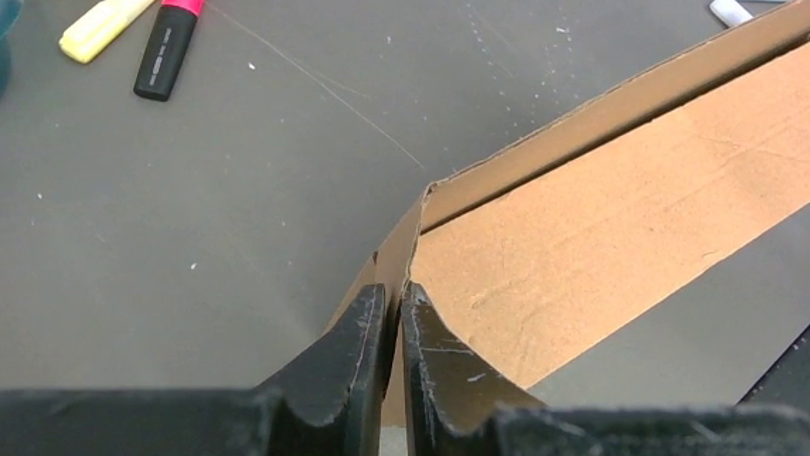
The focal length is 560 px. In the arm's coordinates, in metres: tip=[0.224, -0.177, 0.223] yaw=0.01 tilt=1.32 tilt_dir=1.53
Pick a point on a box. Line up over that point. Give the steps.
Box: pixel (602, 189)
Spot straight below the gripper: (330, 403)
Gap right in the image ≈ 0.083 m
Gap up in the image ≈ 0.053 m
Image right, in the arm's axes = (cos(yaw), sin(yaw)) = (cos(0.01), sin(0.01)) = (1.000, 0.010)
Image up, in the arm's axes = (-sin(yaw), cos(yaw)) = (-0.010, 1.000)
Move = gap right × image right + gap up × image up = 0.083 × (1.000, 0.010) + 0.053 × (-0.010, 1.000) = (0.082, 0.054) m
Target = tip + move = (0.224, -0.177) + (0.082, 0.054) = (0.306, -0.123) m
Distance to move = √(0.082² + 0.054²) = 0.098 m
Already lined up (within 0.02 m)? 0.098 ≥ 0.02, so no
